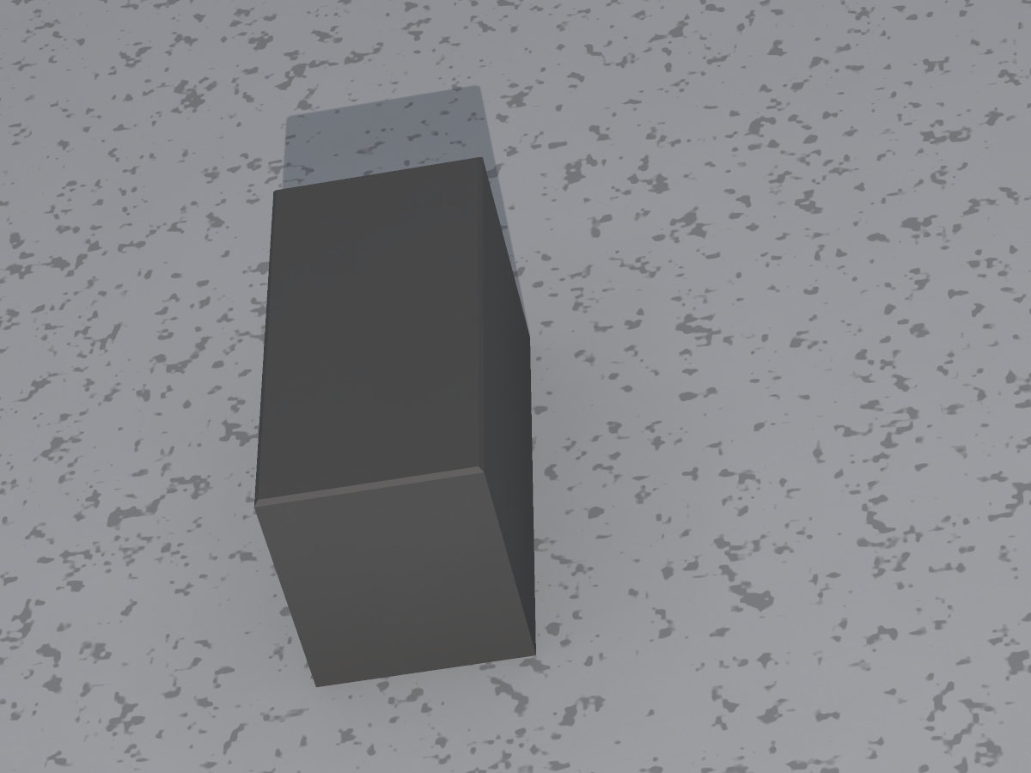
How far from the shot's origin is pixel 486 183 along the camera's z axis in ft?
2.204

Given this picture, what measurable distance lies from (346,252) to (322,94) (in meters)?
0.120

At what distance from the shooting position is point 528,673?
638 mm

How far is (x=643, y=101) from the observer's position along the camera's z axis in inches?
29.47

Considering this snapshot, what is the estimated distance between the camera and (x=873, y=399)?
2.202 ft

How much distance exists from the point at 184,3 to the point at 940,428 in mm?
225

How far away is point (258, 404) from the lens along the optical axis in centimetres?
70.4

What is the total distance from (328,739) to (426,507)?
48 mm

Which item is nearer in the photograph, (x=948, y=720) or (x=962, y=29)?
(x=948, y=720)

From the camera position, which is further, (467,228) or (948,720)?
(467,228)

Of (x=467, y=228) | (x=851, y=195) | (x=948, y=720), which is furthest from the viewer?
(x=851, y=195)

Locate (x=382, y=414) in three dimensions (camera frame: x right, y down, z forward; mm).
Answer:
(-22, 5, 625)

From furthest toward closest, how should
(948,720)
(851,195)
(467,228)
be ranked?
1. (851,195)
2. (467,228)
3. (948,720)

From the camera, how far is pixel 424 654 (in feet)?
2.097

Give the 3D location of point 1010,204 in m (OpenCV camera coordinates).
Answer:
(0.094, -0.034, 0.703)

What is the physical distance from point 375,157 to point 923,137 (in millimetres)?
112

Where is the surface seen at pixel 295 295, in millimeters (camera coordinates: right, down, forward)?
(-39, -16, 652)

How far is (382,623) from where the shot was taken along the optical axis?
63.4cm

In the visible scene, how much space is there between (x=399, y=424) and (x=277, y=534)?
0.090ft

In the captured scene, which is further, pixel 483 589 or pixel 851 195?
pixel 851 195

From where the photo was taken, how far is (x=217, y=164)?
0.761 metres

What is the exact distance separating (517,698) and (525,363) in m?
0.079

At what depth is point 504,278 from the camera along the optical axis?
2.219 ft
